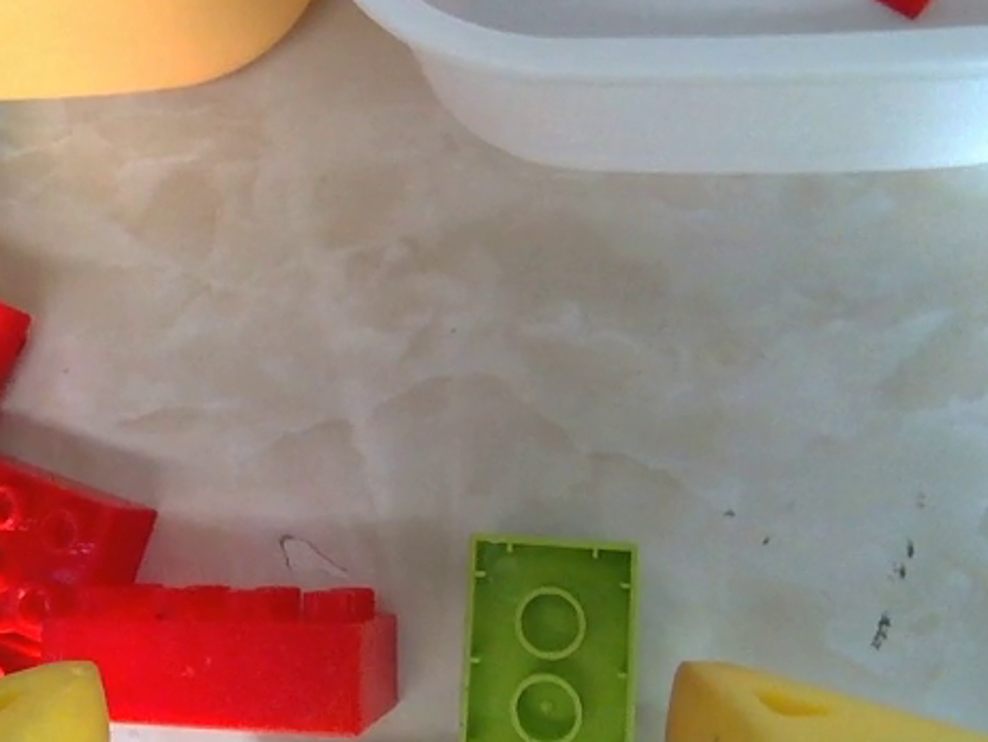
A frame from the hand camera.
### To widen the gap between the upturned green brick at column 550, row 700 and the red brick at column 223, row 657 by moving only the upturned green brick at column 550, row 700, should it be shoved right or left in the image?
right

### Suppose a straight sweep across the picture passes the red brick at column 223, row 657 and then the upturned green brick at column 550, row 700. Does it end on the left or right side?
right

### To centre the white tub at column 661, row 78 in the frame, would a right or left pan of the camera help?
right

